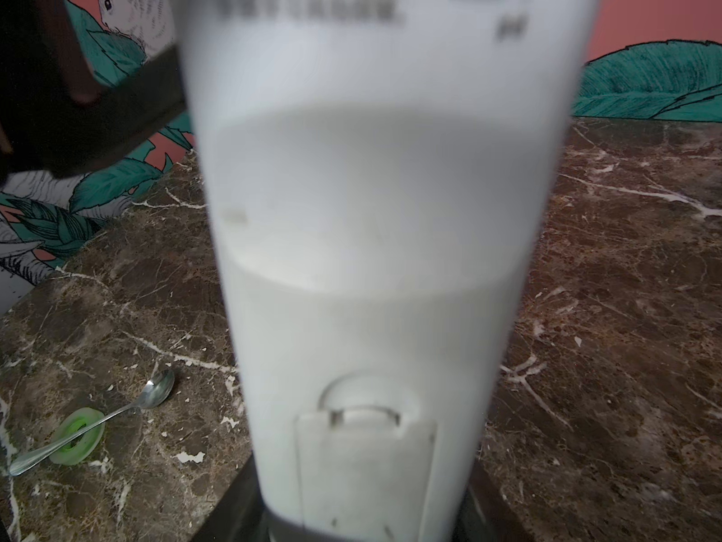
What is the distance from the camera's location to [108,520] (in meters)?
0.26

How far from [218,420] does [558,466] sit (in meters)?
0.29

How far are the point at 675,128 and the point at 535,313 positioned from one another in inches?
12.20

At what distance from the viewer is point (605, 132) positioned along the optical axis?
0.40 m

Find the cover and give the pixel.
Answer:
(363,450)

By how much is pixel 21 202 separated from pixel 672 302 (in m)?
0.89

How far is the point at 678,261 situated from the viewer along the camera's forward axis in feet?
0.93

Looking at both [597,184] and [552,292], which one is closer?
[552,292]

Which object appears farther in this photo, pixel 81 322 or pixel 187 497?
pixel 81 322

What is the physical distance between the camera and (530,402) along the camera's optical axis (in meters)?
0.24

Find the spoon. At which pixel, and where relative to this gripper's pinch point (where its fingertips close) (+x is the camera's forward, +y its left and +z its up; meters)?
[115,412], offset (0.223, 0.260, -0.088)

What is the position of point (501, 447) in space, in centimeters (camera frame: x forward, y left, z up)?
(23.0, -10.8, -12.7)

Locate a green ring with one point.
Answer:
(94,438)

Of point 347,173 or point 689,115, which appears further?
point 689,115

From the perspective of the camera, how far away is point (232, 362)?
1.083ft

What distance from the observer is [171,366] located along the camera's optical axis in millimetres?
346

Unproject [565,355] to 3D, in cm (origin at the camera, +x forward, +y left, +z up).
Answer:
(25.8, -17.4, -6.7)

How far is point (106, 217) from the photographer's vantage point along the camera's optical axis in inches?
24.44

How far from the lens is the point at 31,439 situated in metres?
0.33

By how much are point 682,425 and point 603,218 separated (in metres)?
0.19
